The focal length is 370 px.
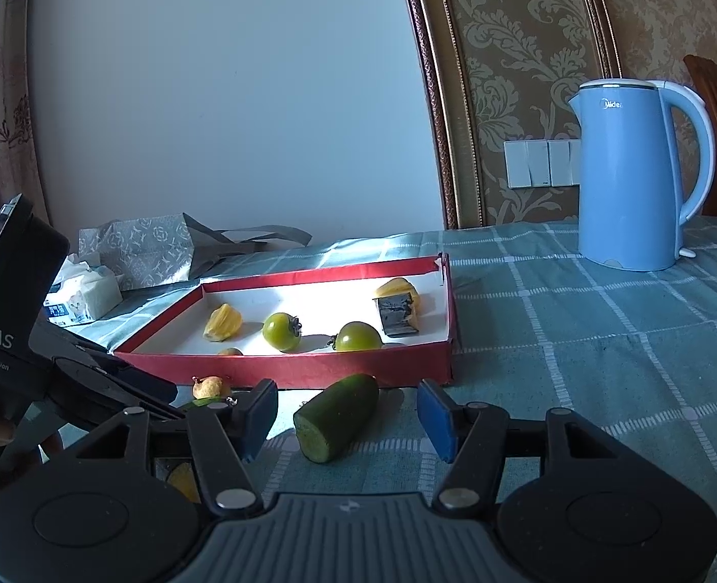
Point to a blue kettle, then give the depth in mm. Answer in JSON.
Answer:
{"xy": [632, 176], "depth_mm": 347}

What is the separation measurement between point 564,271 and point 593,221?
8.3 cm

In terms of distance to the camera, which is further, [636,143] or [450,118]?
[450,118]

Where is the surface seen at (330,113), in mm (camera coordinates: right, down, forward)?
(-58, -376, 741)

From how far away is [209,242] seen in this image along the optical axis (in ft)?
2.135

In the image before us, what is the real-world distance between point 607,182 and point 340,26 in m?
0.613

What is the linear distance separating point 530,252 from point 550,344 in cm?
23.0

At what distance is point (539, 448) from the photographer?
8.0 centimetres

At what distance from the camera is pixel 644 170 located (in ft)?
1.101

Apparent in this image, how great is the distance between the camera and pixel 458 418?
0.093 meters

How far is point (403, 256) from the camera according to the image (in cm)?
55.4

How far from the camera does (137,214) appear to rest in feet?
3.021

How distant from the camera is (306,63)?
2.317 ft

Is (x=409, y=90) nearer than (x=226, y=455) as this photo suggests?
No

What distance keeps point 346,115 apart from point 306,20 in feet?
0.808

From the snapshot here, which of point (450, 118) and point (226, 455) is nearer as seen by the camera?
point (226, 455)

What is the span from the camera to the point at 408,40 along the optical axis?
64.9cm

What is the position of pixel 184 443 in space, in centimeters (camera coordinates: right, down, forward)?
(-4.2, 3.7, 8.0)
